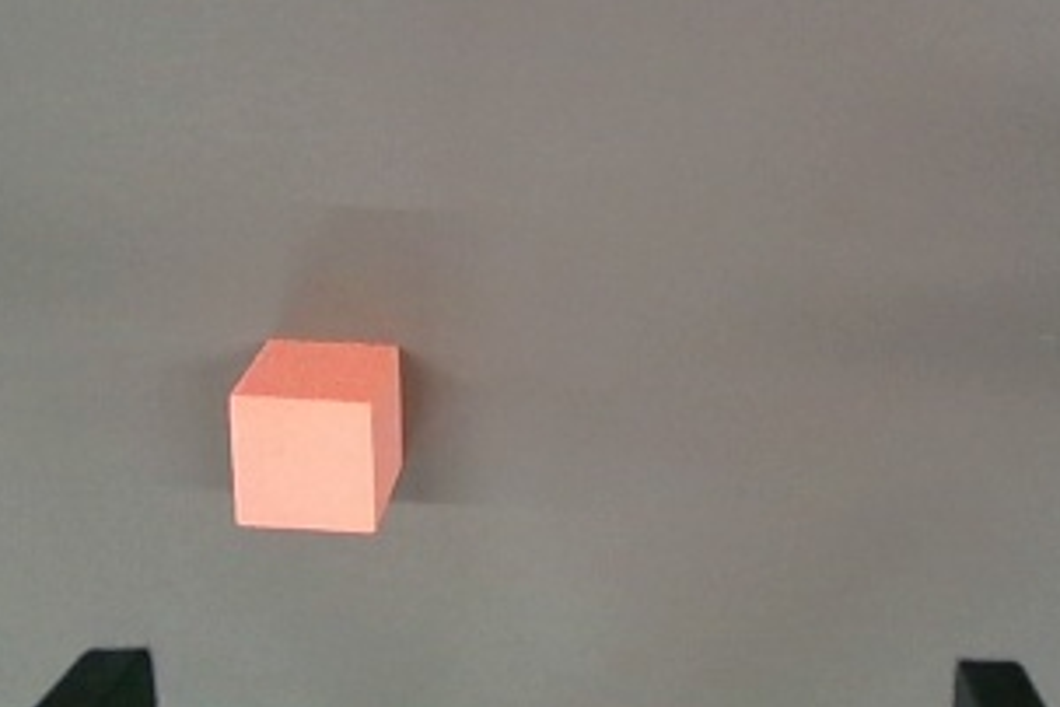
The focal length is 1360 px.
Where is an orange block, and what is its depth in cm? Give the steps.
Pixel: (316, 446)
Endpoints: (316, 344), (316, 530)
Apparent size = 530 - 344 = 186 px
Physical size: about 8.1 cm
Depth = focal length * physical size / apparent size = 1360 * 8.1 / 186 = 59.2 cm
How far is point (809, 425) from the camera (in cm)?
62.9
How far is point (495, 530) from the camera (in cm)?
64.9
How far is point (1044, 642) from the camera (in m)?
0.665
